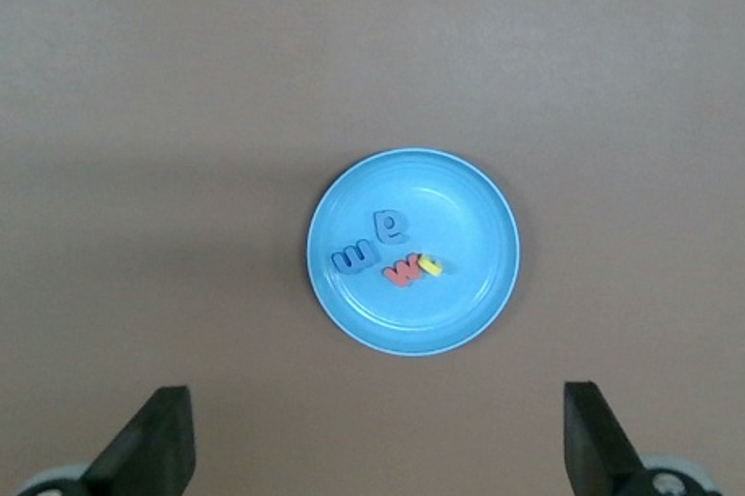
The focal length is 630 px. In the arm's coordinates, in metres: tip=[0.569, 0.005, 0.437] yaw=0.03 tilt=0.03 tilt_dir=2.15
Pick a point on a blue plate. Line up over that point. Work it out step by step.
Blue plate: pixel (412, 202)
Spot straight below the gripper: (414, 186)
Error right in the picture: about -0.002 m
Error up in the picture: about -0.015 m
Picture right, in the arm's axes = (cos(yaw), sin(yaw)) = (cos(0.03), sin(0.03)) = (1.000, 0.030)
Picture up, in the arm's axes = (-sin(yaw), cos(yaw)) = (-0.030, 1.000)
Move = error right * picture right + error up * picture up = -0.002 * (1.000, 0.030) + (-0.015) * (-0.030, 1.000) = (-0.002, -0.015) m
Goal = tip + move = (0.569, 0.005) + (-0.002, -0.015) = (0.567, -0.010) m
Length of the move = sqrt((-0.002)^2 + (-0.015)^2) = 0.015 m
Lined up to begin with (within 0.02 m)? 0.015 < 0.02, so yes
